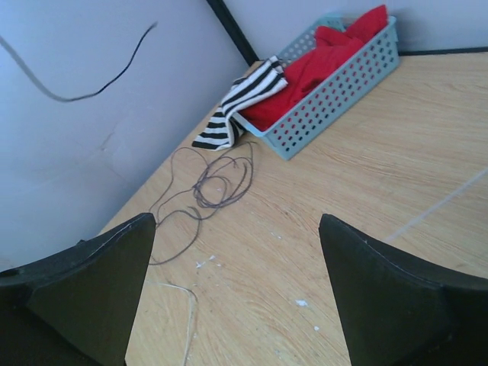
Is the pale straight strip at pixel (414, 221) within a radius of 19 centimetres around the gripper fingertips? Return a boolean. false
